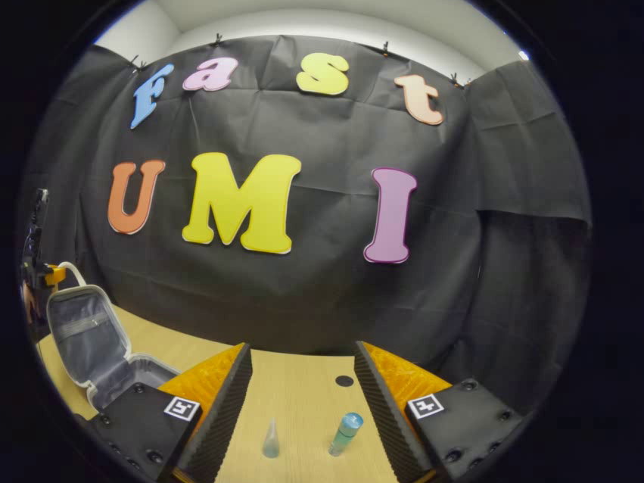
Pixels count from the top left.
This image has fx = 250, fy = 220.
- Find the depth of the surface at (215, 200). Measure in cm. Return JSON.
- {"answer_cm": 71.4}
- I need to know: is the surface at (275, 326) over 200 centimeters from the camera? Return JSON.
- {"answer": false}
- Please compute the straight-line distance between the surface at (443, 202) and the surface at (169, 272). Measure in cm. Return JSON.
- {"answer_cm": 97.9}
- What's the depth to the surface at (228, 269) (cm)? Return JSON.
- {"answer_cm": 73.7}
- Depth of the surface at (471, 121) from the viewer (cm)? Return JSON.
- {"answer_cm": 79.6}
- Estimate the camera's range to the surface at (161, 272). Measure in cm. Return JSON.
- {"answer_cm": 72.5}
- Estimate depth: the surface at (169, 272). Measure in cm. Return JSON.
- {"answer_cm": 72.7}
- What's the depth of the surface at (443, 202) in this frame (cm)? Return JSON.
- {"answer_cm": 79.4}
